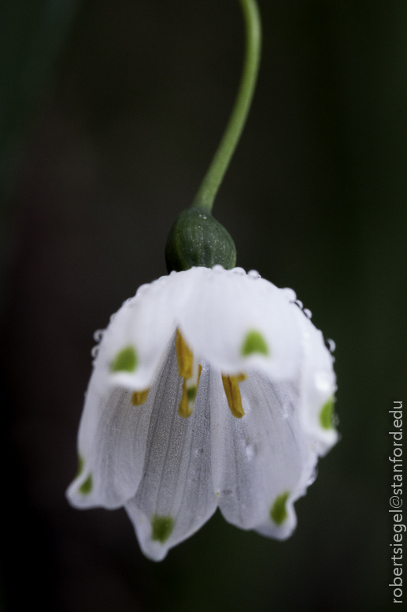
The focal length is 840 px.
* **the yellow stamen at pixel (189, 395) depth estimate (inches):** 2.0
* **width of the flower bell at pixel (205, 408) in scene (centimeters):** 1.8
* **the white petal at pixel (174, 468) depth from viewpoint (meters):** 0.054
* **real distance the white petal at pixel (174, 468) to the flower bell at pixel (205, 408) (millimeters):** 4
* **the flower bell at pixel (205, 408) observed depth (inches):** 2.2
